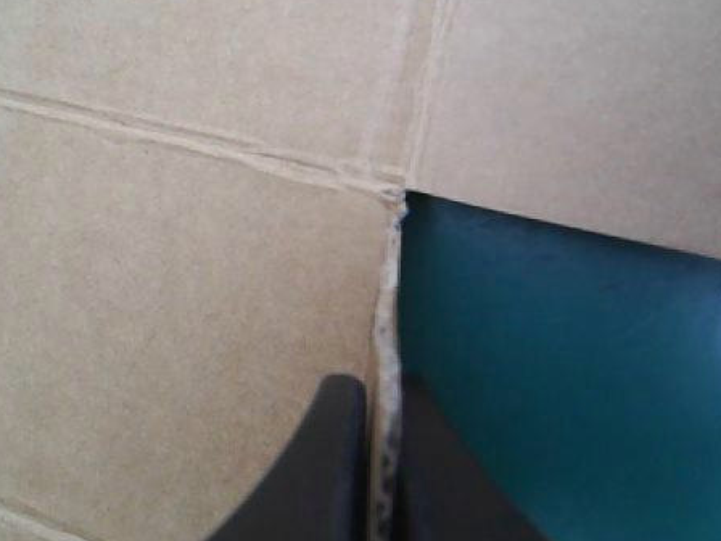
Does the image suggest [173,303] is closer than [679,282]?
No

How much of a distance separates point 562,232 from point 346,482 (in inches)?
3.64

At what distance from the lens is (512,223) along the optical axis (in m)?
0.167

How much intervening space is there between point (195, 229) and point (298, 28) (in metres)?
0.052

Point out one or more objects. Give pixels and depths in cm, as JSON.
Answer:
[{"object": "box", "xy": [95, 197], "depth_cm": 19.2}]

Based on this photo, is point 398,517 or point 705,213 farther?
point 705,213

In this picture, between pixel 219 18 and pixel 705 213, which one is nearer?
pixel 705 213

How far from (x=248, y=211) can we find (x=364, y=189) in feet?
0.091

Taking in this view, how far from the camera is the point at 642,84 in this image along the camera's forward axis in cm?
15.9

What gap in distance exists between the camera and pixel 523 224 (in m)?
0.167

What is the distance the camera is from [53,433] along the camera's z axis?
0.635ft

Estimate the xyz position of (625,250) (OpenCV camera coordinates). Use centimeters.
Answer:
(5.4, -0.4, 16.1)

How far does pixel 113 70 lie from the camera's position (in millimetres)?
192

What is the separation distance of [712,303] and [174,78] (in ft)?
0.420

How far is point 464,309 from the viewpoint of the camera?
17.0 centimetres

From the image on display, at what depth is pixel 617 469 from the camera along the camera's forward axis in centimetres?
16.3

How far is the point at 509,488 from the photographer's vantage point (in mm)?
169

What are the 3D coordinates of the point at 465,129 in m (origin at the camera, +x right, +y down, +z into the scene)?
(0.023, -0.030, 0.170)
